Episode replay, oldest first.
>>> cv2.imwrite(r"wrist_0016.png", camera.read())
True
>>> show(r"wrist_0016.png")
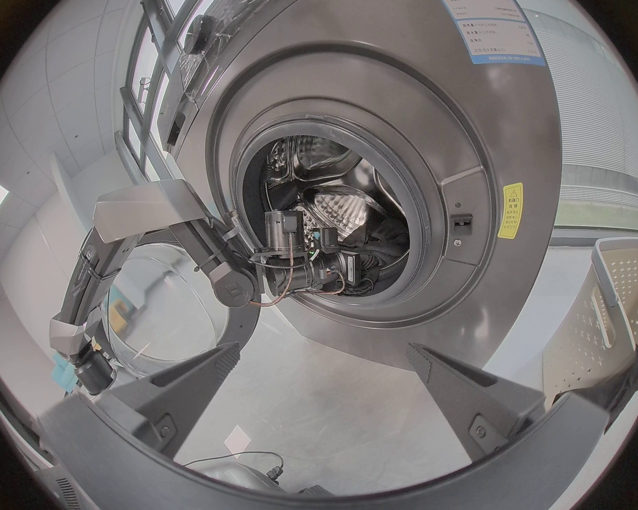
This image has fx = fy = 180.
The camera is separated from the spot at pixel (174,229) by 181 mm.
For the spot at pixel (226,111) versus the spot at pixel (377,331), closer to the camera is the spot at pixel (226,111).
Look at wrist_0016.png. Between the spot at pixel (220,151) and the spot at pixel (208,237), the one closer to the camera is the spot at pixel (208,237).
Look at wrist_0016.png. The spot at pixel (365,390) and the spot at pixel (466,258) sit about 476 mm from each other.
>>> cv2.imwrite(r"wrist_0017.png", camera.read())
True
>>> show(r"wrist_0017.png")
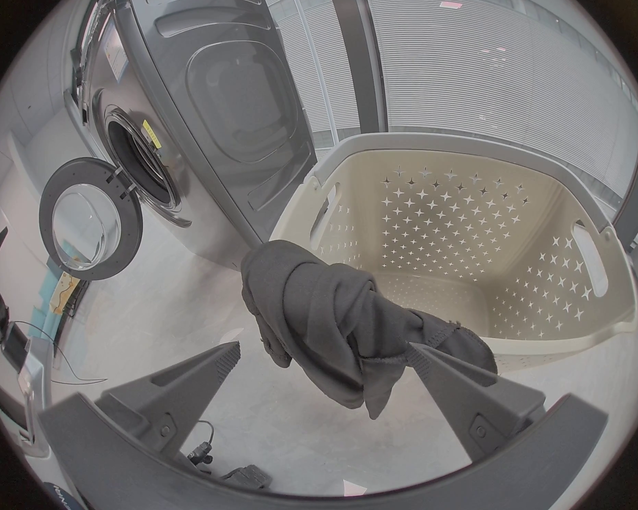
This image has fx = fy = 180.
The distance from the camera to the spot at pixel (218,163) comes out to 262 mm.
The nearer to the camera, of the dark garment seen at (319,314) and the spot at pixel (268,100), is the dark garment seen at (319,314).
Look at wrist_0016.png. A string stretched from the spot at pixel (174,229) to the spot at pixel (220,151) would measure 151 mm.
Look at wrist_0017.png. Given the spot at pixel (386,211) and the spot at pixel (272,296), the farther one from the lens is the spot at pixel (386,211).
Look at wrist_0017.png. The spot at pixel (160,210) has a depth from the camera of 506 mm.
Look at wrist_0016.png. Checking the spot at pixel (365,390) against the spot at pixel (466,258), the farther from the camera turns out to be the spot at pixel (365,390).
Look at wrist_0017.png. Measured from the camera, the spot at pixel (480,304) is 334 mm away.
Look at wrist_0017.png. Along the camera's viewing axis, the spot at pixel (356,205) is 304 mm out.
